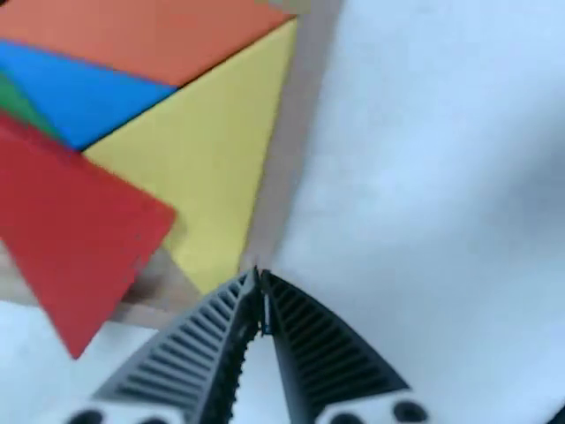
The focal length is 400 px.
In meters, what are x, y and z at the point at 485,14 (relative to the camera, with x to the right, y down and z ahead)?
(0.053, -0.051, 0.103)

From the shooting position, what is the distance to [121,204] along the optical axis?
4.86 inches

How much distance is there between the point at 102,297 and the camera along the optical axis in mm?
133

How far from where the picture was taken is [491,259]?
137 millimetres

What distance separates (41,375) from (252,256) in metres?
0.109

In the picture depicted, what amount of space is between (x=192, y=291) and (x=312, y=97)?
0.081m

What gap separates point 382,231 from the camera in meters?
0.133

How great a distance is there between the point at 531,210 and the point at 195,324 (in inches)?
4.29

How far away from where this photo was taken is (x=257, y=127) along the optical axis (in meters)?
0.117

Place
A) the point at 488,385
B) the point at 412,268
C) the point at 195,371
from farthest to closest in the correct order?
the point at 488,385 > the point at 412,268 > the point at 195,371

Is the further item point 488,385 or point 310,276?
point 488,385

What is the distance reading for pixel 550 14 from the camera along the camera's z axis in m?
0.103

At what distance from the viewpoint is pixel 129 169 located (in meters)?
0.124

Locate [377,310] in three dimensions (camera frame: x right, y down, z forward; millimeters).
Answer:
(35, 37, 148)

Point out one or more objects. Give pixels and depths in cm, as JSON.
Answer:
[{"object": "yellow triangle", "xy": [213, 169], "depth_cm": 12.4}]

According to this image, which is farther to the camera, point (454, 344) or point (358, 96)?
point (454, 344)

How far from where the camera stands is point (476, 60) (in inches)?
4.27

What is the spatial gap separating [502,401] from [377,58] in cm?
15.3
